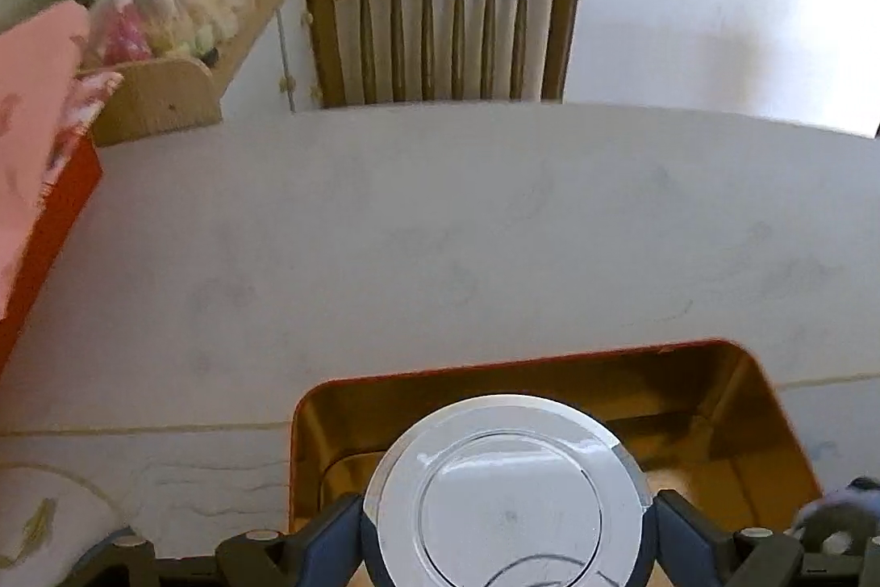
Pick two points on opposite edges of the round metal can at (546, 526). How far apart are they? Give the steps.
Actual span ≈ 6.7 cm
Endpoints: (363, 545), (650, 516)
Apparent span = √((650 − 363)² + (545 − 516)²) = 288 px
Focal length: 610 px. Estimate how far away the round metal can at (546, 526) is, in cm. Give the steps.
Depth = focal length × actual span ÷ apparent span = 610 × 6.7 ÷ 288 = 14.2 cm
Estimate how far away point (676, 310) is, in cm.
33.6
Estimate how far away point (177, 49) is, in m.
0.453
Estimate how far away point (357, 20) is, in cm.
88.2
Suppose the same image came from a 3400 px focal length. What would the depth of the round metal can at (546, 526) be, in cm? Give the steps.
Depth = focal length × actual span ÷ apparent span = 3400 × 6.7 ÷ 288 = 79.1 cm
